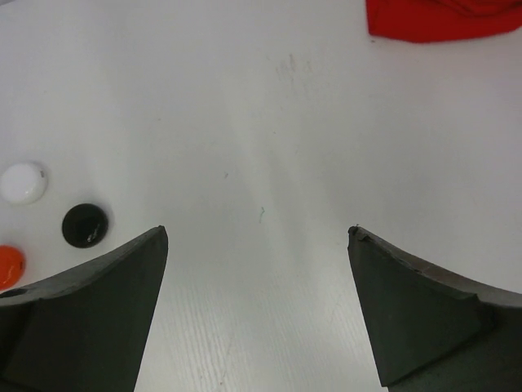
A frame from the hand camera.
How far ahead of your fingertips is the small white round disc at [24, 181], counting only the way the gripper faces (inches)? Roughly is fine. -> 6in ahead.
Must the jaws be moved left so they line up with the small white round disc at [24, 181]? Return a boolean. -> True
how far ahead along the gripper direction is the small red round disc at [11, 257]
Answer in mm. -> Estimated 83mm.
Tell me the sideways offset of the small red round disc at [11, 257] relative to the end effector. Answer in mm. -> Should be 267mm left.
